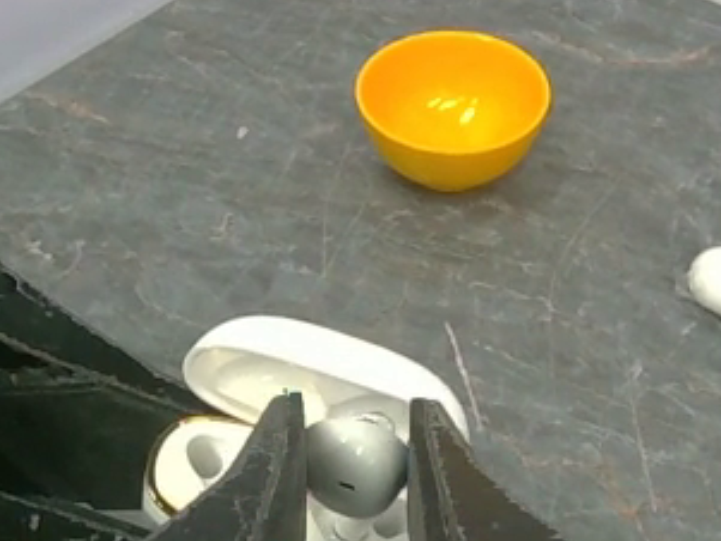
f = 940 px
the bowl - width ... 10.6 cm
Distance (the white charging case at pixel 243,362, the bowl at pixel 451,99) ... 43.8 cm
